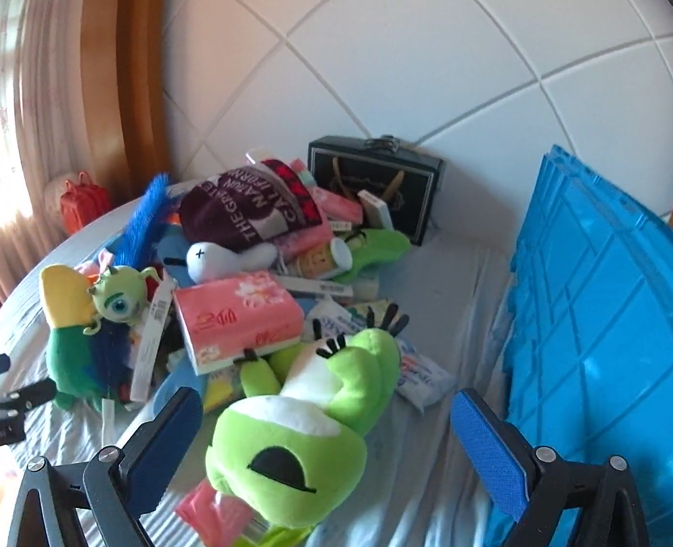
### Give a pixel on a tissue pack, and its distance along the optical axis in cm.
241,315, 26.2 cm

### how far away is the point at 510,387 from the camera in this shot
Approx. 33.8 cm.

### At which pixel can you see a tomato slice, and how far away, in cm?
Not in the image.

